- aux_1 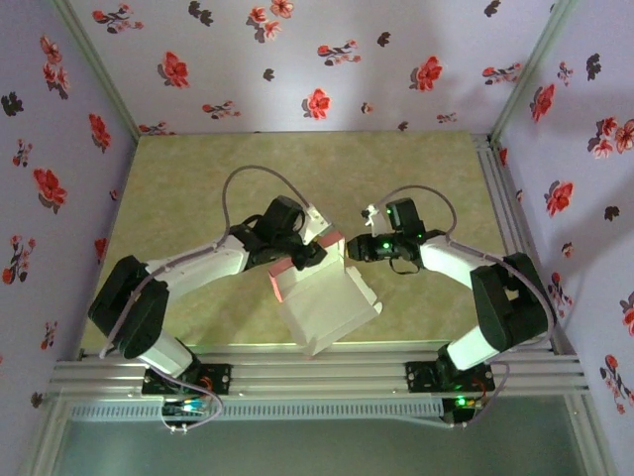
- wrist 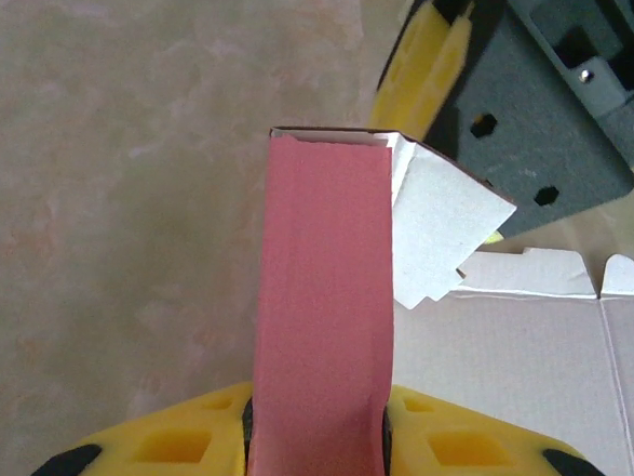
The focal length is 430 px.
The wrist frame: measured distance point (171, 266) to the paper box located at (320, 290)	146 mm
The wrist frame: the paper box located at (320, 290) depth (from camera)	80 mm
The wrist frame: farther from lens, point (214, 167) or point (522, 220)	point (214, 167)
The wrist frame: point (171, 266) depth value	208 mm
